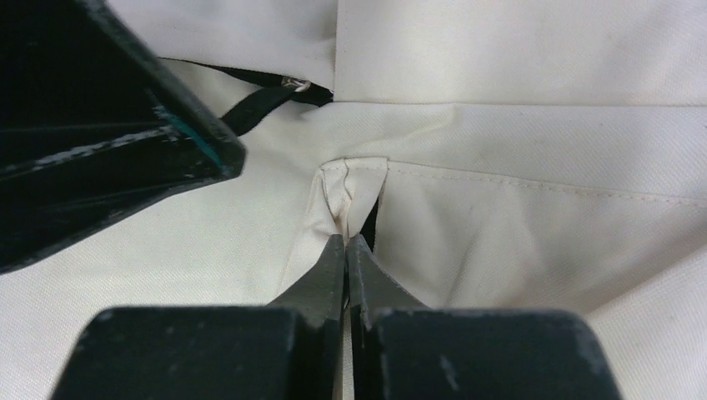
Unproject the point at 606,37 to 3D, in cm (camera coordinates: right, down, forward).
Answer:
(9.6, -6.2, 13.5)

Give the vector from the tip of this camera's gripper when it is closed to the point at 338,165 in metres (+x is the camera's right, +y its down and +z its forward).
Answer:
(-0.004, -0.032, 0.008)

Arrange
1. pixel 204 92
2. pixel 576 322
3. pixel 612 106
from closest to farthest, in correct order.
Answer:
pixel 576 322 → pixel 612 106 → pixel 204 92

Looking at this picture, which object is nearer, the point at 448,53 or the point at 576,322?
the point at 576,322

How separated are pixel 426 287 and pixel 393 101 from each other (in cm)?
8.1

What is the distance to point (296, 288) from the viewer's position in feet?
0.296

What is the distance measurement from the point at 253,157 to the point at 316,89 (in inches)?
1.64

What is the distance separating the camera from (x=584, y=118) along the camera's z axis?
0.137 m

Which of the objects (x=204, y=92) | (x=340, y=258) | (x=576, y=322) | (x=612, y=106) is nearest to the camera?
(x=576, y=322)

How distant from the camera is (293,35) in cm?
15.6

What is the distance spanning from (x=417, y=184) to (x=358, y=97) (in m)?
0.046

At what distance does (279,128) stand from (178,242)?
0.070 m

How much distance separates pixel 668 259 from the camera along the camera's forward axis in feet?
0.416

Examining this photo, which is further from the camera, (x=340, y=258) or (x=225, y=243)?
(x=225, y=243)

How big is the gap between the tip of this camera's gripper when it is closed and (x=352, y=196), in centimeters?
2.0

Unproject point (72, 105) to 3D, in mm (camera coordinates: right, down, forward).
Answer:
(-62, -21, 79)

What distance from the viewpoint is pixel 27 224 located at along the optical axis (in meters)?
0.081

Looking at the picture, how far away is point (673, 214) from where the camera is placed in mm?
127

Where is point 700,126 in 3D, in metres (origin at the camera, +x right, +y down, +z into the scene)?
(0.123, -0.026, 0.126)

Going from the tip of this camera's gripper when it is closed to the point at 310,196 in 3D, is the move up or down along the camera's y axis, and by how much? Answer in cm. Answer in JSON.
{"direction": "up", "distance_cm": 1.9}

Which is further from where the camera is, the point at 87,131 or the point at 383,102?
the point at 383,102

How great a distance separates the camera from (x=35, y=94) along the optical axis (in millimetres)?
73

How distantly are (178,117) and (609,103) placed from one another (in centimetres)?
15.2

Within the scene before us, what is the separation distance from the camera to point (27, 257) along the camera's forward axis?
0.079 metres

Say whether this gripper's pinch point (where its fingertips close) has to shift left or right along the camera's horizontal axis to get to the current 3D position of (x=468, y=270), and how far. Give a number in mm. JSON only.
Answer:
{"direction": "right", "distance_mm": 49}

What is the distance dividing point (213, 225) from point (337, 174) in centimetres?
6.2

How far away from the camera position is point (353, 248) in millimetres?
125
